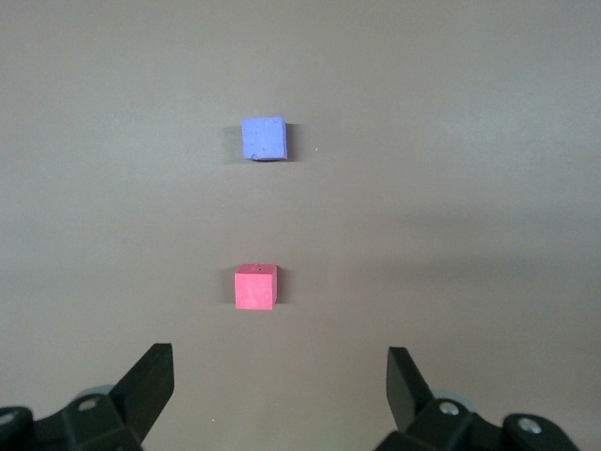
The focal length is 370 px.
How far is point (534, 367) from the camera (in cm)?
63.3
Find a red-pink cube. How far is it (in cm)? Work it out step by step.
Position in the image: (255, 282)
Opposite edges: (255, 264), (255, 309)
Span in the image = 309 - 264 = 45 px
Physical span: about 7.5 cm
Distance = focal length * physical span / span in the image = 370 * 7.5 / 45 = 61.7 cm
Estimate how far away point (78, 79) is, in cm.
59.9
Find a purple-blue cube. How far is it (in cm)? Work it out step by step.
Position in the image: (264, 133)
Opposite edges: (242, 140), (285, 137)
Span in the image = sqrt((285 - 242)^2 + (140 - 137)^2) = 43 px
Physical span: about 6.5 cm
Distance = focal length * physical span / span in the image = 370 * 6.5 / 43 = 55.9 cm
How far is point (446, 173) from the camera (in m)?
0.593
